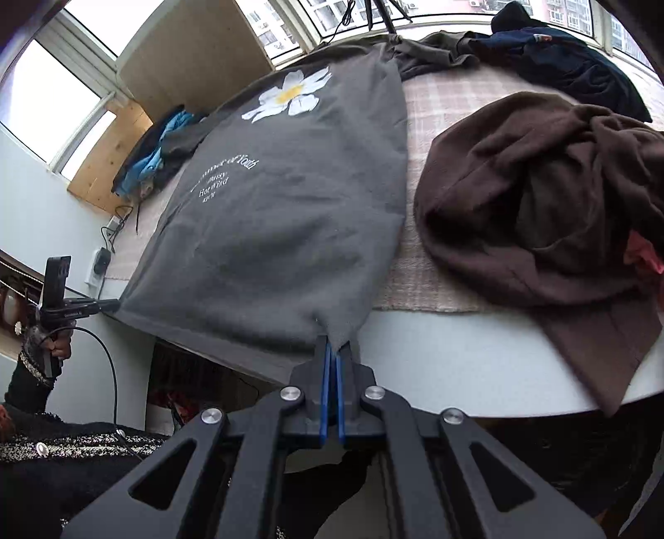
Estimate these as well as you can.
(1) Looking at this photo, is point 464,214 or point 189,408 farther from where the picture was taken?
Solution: Point 189,408
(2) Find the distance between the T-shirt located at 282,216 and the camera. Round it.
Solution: 21 cm
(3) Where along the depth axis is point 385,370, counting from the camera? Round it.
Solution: 17 cm
